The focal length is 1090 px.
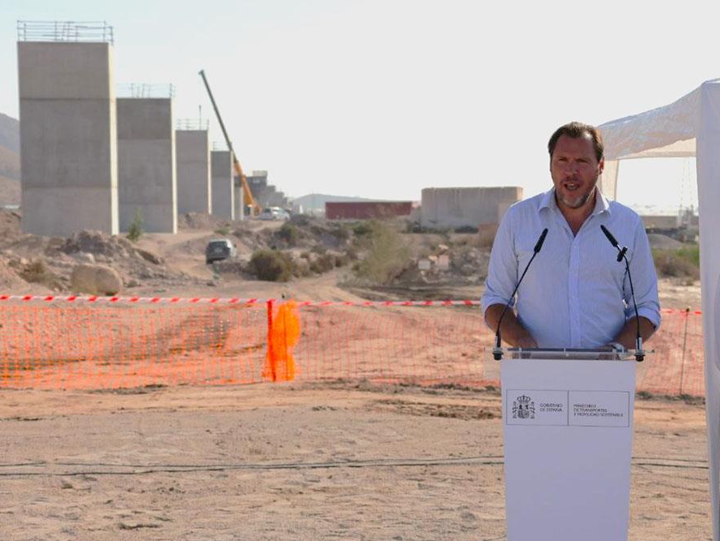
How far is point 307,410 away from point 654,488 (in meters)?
4.70

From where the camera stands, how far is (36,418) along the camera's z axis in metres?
11.9

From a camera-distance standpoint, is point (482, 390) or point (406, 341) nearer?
point (482, 390)

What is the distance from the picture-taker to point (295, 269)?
3995cm

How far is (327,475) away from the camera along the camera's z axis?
8902mm

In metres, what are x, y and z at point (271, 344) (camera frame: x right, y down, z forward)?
(-1.27, 1.06, 15.76)

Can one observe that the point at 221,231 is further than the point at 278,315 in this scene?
Yes

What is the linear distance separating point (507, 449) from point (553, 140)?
1.24 m

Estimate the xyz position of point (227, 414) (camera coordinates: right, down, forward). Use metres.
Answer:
(-1.42, 1.55, 11.83)

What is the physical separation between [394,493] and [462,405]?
15.6ft

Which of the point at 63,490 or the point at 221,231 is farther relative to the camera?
the point at 221,231

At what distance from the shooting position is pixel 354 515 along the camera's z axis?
760 cm

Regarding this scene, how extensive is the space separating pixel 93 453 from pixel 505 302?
6236 millimetres

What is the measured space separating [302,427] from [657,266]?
3021cm

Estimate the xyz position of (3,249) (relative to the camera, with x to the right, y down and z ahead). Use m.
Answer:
(-13.58, -0.80, 42.15)

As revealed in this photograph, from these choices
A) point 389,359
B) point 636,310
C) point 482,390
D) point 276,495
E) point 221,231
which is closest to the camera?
point 636,310

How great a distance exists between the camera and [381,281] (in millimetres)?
36746

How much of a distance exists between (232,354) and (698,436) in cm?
987

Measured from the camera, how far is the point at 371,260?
125 feet

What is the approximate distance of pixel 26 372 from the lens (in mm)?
16823

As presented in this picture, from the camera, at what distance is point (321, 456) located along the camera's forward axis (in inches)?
382

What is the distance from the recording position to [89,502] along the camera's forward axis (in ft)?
26.5

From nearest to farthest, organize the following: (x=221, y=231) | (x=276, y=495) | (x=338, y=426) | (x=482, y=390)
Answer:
1. (x=276, y=495)
2. (x=338, y=426)
3. (x=482, y=390)
4. (x=221, y=231)
